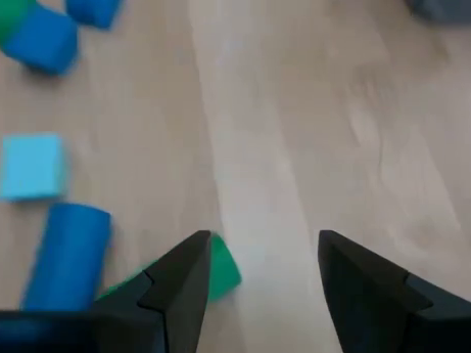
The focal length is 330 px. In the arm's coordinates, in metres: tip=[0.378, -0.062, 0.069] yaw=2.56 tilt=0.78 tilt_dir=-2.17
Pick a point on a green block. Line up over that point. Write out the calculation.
Green block: pixel (224, 270)
Spot straight below the gripper: (250, 277)
Gap right in the picture ≈ -0.015 m
Gap up in the picture ≈ -0.001 m
Picture right, in the arm's axes = (cos(yaw), sin(yaw)) = (cos(2.56), sin(2.56)) = (-0.836, 0.549)
Picture up, in the arm's axes = (-sin(yaw), cos(yaw)) = (-0.549, -0.836)
Move = gap right × picture right + gap up × picture up = -0.015 × (-0.836, 0.549) + (-0.001) × (-0.549, -0.836) = (0.013, -0.007) m
Target = tip + move = (0.378, -0.062) + (0.013, -0.007) = (0.391, -0.069) m
Length of the move = √(0.013² + (-0.007)²) = 0.015 m
Lined up to begin with (within 0.02 m)? 0.015 < 0.02, so yes
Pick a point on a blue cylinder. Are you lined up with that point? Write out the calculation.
Blue cylinder: pixel (66, 260)
Spot straight below the gripper: (250, 277)
Gap right in the picture ≈ -0.085 m
Gap up in the picture ≈ 0.002 m
Picture right, in the arm's axes = (cos(yaw), sin(yaw)) = (cos(2.56), sin(2.56)) = (-0.836, 0.549)
Picture up, in the arm's axes = (-sin(yaw), cos(yaw)) = (-0.549, -0.836)
Move = gap right × picture right + gap up × picture up = -0.085 × (-0.836, 0.549) + 0.002 × (-0.549, -0.836) = (0.070, -0.048) m
Target = tip + move = (0.378, -0.062) + (0.070, -0.048) = (0.448, -0.110) m
Length of the move = √(0.070² + (-0.048)²) = 0.085 m
Lined up (within 0.02 m)? 0.085 ≥ 0.02, so no
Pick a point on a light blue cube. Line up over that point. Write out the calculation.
Light blue cube: pixel (31, 166)
Spot straight below the gripper: (250, 277)
Gap right in the picture ≈ -0.118 m
Gap up in the picture ≈ 0.052 m
Picture right, in the arm's axes = (cos(yaw), sin(yaw)) = (cos(2.56), sin(2.56)) = (-0.836, 0.549)
Picture up, in the arm's axes = (-sin(yaw), cos(yaw)) = (-0.549, -0.836)
Move = gap right × picture right + gap up × picture up = -0.118 × (-0.836, 0.549) + 0.052 × (-0.549, -0.836) = (0.070, -0.108) m
Target = tip + move = (0.378, -0.062) + (0.070, -0.108) = (0.448, -0.170) m
Length of the move = √(0.070² + (-0.108)²) = 0.129 m
Lined up to begin with (within 0.02 m)? 0.129 ≥ 0.02, so no
